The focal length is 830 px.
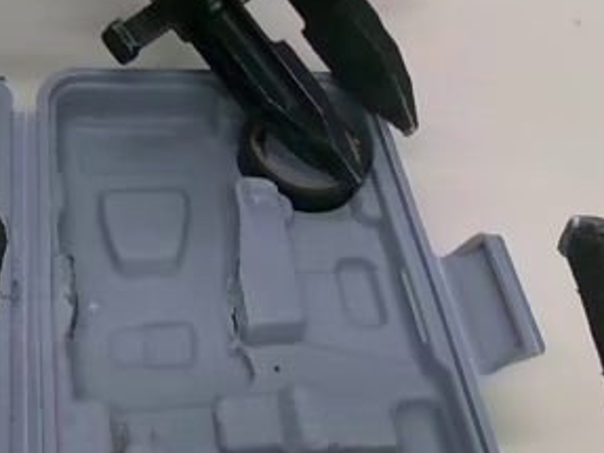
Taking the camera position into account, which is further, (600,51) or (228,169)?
(600,51)

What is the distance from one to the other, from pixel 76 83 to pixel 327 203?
0.094 m

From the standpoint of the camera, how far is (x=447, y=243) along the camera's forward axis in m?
0.292

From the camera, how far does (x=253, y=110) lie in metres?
0.273

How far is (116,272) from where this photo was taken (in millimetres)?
251

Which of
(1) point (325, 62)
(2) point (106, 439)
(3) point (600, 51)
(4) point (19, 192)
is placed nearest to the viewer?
(2) point (106, 439)

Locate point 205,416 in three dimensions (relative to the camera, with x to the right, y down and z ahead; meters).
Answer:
(-0.027, 0.053, 0.232)

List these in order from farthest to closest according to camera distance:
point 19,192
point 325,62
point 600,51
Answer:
1. point 600,51
2. point 325,62
3. point 19,192

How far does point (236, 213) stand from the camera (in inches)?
10.51

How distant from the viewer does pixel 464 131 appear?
324 millimetres

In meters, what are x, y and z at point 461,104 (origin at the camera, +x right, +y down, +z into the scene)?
(0.063, -0.048, 0.332)

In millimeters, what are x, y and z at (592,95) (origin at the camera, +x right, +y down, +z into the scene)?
(121, -55, 354)

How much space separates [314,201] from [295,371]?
5.9cm

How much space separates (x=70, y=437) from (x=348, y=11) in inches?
6.34

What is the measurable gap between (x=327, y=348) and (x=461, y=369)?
39mm

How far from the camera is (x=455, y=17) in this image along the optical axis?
0.363m

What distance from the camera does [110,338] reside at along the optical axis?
0.784 feet

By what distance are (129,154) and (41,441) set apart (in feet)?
0.341

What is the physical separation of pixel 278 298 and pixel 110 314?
0.050 meters

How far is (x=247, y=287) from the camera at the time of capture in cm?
24.9

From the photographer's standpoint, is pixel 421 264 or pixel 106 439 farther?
pixel 421 264

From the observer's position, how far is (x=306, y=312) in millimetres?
252

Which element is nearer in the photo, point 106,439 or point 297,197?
point 106,439
